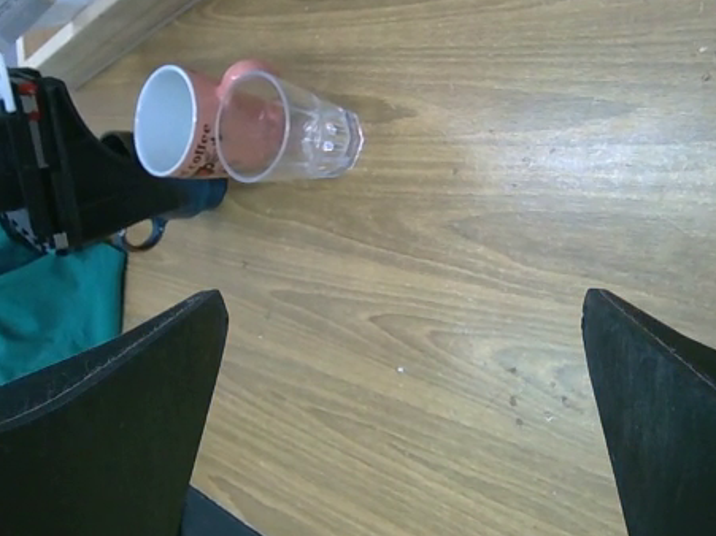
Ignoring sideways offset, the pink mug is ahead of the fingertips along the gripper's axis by 0.240m.
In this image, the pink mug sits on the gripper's left.
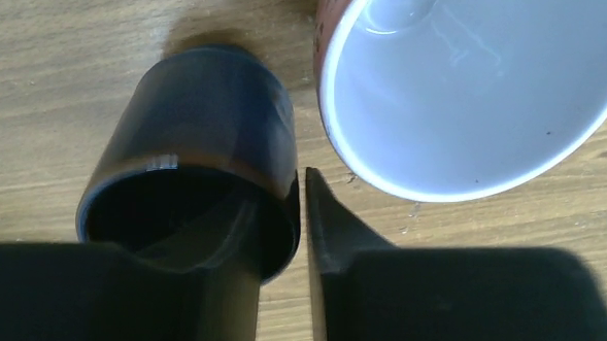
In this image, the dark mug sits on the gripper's left.
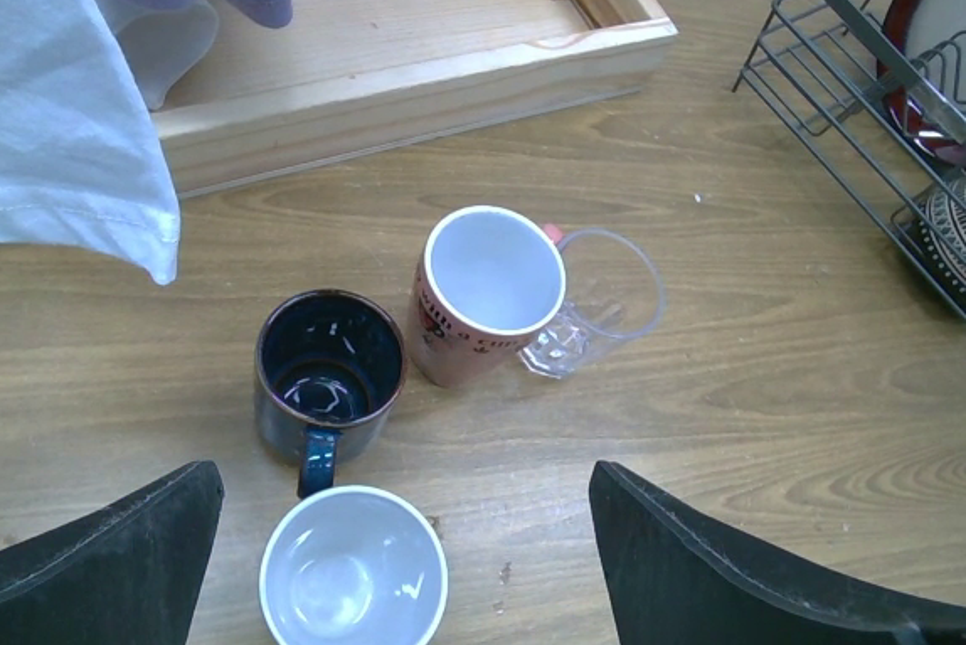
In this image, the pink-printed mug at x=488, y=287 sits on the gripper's right.
